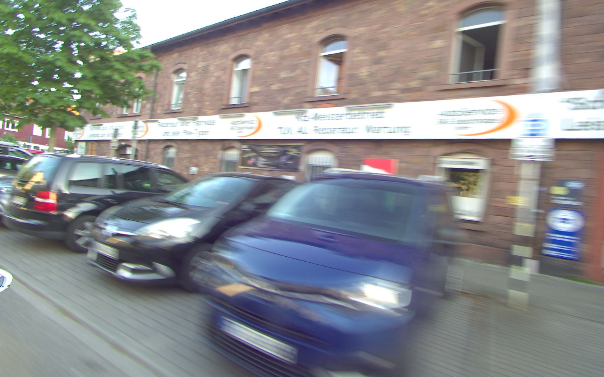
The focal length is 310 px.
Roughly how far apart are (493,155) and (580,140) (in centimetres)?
164

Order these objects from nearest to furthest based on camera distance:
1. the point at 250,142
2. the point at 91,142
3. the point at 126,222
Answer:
1. the point at 126,222
2. the point at 250,142
3. the point at 91,142

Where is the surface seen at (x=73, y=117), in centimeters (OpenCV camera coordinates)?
(-656, -218, 886)

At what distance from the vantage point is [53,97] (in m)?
8.20

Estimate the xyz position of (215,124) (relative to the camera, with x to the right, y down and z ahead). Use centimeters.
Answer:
(-376, -300, 1333)

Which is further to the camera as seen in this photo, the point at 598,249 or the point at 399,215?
the point at 598,249

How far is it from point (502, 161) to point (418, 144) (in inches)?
81.1

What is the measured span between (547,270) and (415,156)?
3.96 meters

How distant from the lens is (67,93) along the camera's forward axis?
30.2 ft

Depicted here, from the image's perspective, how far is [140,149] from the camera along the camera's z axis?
17.0 m

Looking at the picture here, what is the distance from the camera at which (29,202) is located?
4888mm

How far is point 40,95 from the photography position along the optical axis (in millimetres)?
8017

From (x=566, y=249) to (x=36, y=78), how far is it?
14168 millimetres

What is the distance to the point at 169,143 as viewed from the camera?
50.7 ft

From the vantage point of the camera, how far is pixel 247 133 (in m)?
12.2

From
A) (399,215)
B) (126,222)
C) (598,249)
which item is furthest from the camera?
(598,249)

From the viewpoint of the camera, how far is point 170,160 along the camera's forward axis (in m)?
15.9

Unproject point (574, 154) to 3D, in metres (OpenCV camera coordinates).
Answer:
(5.97, -0.91, 6.83)

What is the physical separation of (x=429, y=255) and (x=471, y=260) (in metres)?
6.02

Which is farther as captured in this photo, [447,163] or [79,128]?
[79,128]

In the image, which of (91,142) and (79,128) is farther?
(91,142)

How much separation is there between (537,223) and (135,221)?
8076 millimetres

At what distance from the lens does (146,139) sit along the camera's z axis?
16408 mm
